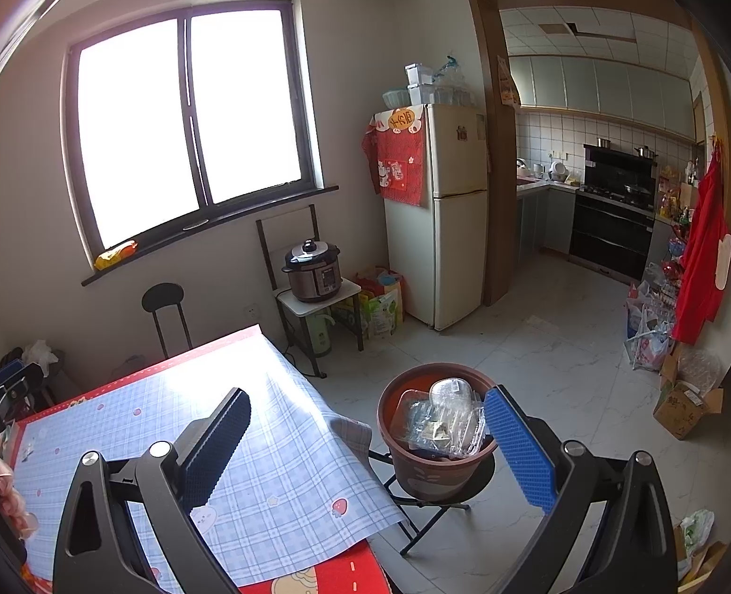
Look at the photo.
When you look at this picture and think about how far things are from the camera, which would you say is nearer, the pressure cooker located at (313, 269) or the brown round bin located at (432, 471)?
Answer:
The brown round bin
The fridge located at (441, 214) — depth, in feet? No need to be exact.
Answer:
~5 feet
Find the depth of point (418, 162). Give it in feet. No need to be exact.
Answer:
~5 feet
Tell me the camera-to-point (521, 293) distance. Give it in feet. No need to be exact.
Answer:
~7 feet
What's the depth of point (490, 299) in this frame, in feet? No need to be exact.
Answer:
~7 feet
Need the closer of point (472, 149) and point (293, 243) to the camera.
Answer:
Point (472, 149)
